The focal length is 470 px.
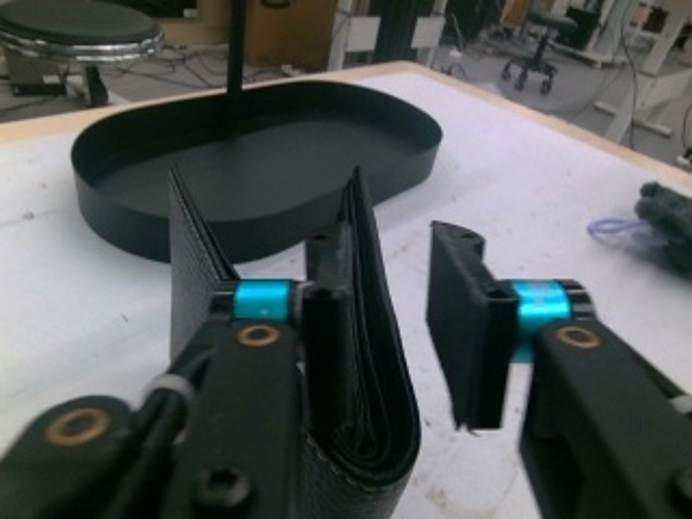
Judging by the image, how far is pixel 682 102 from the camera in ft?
9.366

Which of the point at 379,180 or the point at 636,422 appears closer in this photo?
the point at 636,422

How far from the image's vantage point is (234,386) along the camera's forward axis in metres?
0.063

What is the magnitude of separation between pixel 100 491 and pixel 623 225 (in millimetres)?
421

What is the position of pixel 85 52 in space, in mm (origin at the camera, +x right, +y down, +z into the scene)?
(-508, -403, 911)

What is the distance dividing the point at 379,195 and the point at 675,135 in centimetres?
308.6

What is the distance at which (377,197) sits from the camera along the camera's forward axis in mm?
338

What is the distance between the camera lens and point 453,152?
44.6 centimetres

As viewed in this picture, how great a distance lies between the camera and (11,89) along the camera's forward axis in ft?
5.921

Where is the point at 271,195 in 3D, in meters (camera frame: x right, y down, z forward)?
(-0.052, -0.044, 0.327)

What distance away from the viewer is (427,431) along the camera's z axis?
201 millimetres

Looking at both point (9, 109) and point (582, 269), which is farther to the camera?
point (9, 109)

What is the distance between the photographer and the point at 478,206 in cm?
36.9

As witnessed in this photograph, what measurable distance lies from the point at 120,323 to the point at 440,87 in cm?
51.6

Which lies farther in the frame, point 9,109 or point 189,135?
point 9,109

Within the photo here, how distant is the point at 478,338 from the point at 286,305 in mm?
34

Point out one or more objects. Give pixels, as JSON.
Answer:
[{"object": "black wallet", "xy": [366, 357]}]

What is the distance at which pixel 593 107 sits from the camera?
309.8cm
